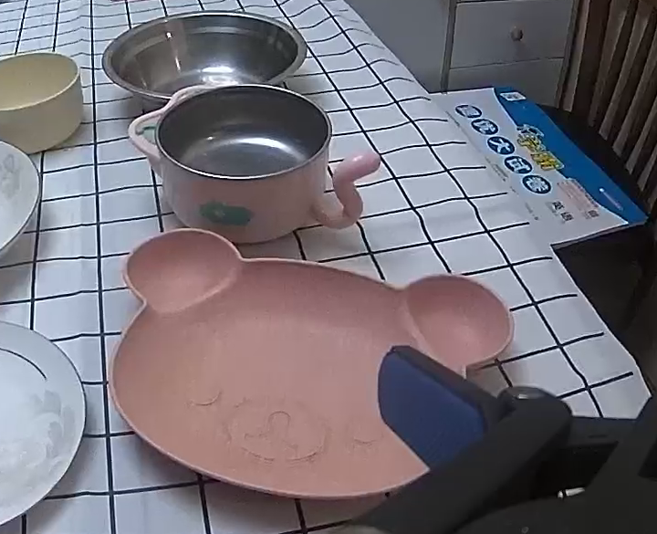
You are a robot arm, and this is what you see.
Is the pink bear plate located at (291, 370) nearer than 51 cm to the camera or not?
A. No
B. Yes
B
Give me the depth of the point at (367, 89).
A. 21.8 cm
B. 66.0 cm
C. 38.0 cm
B
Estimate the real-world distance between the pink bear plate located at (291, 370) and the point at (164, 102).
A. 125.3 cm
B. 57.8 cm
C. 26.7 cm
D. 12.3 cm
C
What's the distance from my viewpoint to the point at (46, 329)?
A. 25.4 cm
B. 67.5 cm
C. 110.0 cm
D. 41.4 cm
D
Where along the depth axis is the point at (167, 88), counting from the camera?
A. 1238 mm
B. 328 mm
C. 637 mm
C
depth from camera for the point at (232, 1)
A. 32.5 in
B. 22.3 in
A
